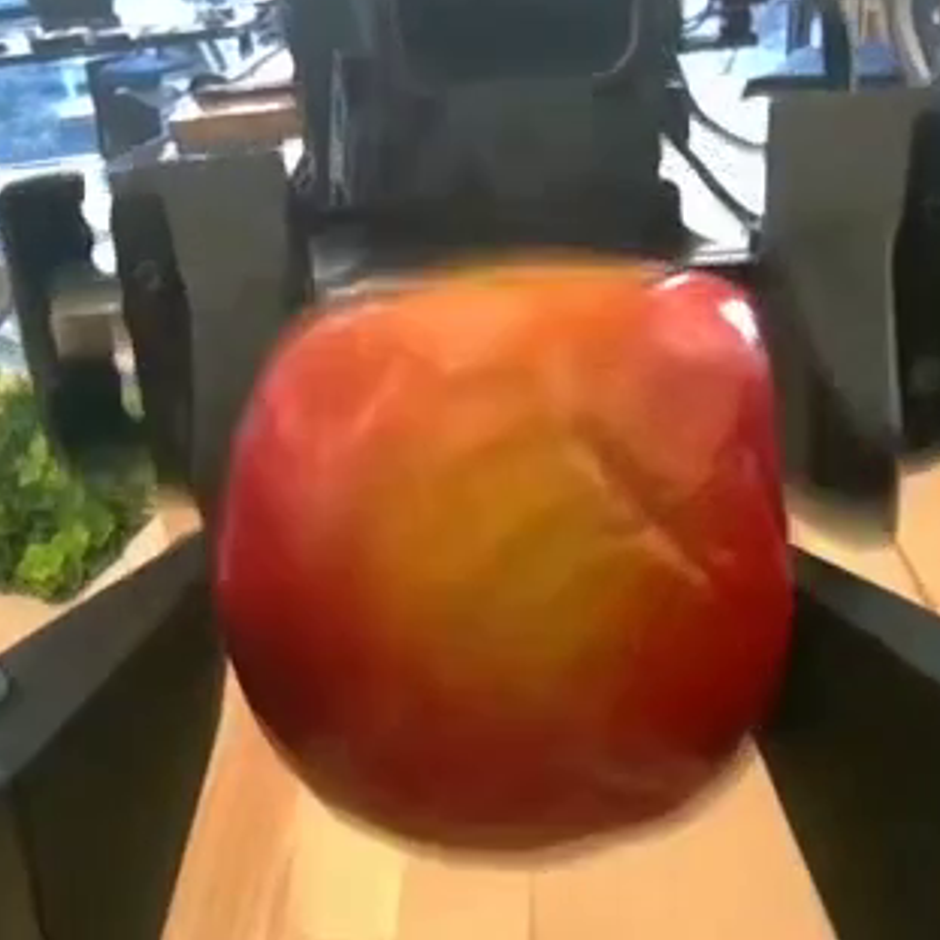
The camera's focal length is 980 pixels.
the red-and-yellow apple-like fruit seen at column 509, row 596 real width: 0.052 meters
the red-and-yellow apple-like fruit seen at column 509, row 596 camera depth: 0.082 meters
